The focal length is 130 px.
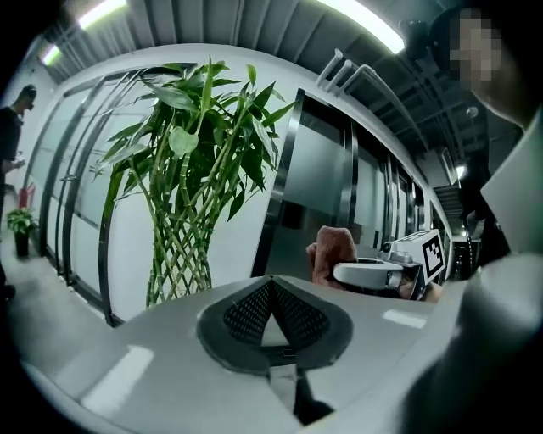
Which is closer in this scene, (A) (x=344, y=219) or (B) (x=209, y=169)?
(B) (x=209, y=169)

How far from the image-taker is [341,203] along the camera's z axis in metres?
1.082

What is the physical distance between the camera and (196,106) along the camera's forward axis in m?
0.253

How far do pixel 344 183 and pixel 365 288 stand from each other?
118.7 centimetres

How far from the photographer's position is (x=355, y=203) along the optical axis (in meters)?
1.046

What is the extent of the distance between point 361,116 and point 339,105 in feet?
1.276

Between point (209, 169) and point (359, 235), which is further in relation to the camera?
point (359, 235)

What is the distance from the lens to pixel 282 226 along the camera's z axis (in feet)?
2.999

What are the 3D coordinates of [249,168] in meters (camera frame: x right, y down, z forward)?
(-0.083, -0.187, 0.483)

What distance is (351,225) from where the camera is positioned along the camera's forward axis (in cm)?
103.6

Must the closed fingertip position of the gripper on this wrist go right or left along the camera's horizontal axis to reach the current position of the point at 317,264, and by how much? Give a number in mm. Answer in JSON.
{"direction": "right", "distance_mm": 55}

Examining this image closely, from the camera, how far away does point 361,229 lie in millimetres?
1147

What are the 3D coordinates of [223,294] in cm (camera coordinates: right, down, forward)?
(-2.8, 4.8, 6.7)

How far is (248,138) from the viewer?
0.356 meters

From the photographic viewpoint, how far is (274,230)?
2.716 ft

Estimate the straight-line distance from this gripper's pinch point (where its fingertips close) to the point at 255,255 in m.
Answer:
0.718

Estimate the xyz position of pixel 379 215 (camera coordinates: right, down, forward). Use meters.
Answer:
(1.285, 0.001, 1.247)

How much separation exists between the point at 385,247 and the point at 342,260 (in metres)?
0.107

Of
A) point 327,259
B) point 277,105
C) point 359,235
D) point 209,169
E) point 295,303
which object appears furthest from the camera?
point 359,235

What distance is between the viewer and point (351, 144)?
1.088m

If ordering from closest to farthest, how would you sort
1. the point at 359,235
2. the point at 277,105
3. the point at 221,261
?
1. the point at 221,261
2. the point at 277,105
3. the point at 359,235

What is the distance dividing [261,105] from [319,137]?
3.090ft

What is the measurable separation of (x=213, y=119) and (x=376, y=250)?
1.794m

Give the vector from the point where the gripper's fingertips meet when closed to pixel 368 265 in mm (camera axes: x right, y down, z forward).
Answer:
(121, 13, 28)

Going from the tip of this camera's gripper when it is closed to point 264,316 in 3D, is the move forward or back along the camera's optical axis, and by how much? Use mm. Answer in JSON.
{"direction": "back", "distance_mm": 24}

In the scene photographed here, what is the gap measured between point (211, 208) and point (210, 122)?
282mm

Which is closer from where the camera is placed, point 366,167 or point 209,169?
point 209,169
